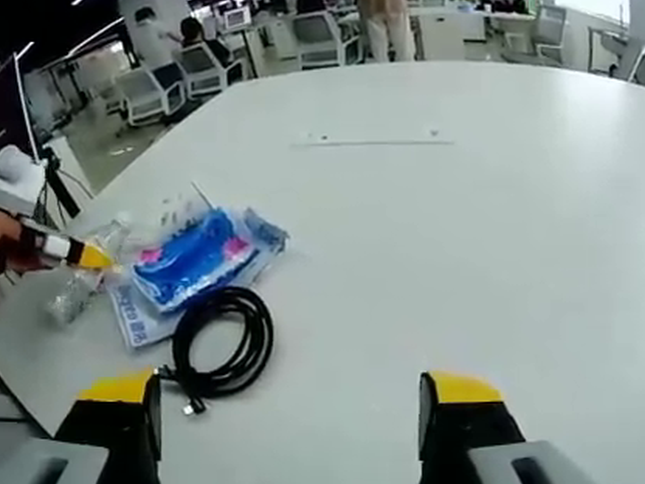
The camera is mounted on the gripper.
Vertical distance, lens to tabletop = 9.5 inches
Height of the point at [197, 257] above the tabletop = 1.1 inches
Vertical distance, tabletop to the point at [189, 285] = 0.7 inches
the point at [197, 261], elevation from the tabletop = 0.9 inches
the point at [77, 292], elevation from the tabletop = 1.0 inches
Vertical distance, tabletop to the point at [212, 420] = 0.0 inches
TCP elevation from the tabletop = 4.7 inches
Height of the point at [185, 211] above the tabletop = 1.9 inches
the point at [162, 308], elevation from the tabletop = 0.7 inches
